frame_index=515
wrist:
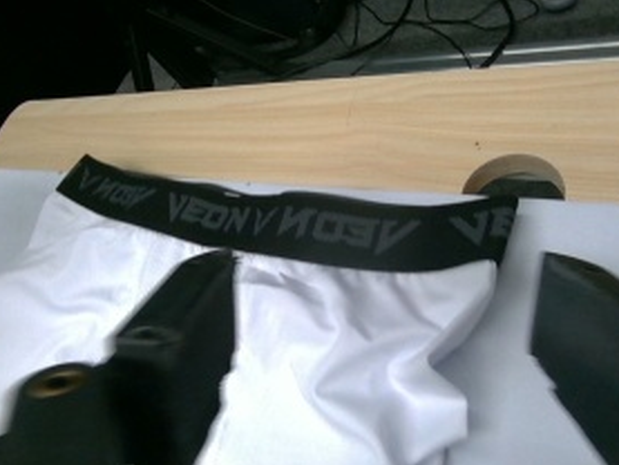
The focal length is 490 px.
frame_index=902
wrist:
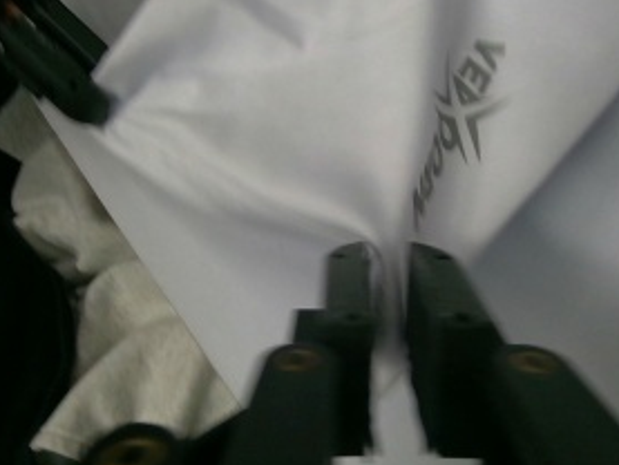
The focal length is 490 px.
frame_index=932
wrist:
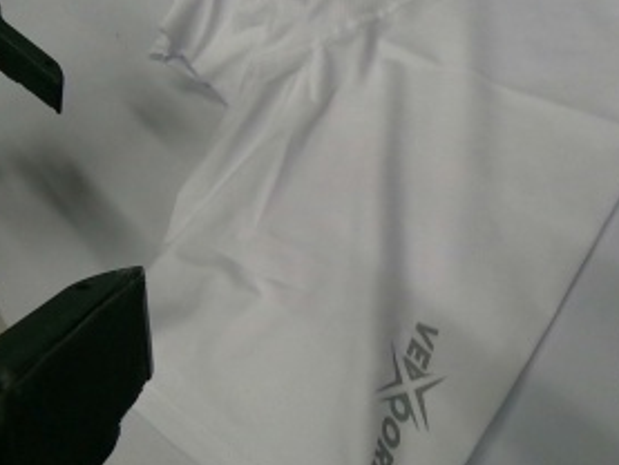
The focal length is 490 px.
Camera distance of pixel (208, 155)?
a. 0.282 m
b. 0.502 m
a
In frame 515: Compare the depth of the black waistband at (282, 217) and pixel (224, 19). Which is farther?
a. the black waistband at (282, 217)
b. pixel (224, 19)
b
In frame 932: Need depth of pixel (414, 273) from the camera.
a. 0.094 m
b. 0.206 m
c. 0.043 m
b
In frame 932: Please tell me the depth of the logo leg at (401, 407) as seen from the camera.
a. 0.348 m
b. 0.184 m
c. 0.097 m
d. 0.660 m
b
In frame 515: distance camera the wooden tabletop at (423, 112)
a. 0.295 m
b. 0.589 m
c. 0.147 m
a
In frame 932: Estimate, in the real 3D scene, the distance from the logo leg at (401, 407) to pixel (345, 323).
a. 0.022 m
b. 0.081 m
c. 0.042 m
c
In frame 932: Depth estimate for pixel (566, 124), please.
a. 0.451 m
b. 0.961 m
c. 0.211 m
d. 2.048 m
c
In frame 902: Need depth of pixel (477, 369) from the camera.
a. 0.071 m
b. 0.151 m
a
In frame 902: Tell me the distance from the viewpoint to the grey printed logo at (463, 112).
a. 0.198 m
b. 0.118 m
b
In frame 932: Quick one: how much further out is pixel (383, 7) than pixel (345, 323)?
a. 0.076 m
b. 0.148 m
a
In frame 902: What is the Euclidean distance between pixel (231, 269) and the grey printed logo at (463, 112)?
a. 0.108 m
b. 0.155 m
a
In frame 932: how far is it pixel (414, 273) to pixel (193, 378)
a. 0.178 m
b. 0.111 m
b
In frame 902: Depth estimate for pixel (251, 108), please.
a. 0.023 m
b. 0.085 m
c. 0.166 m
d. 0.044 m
c
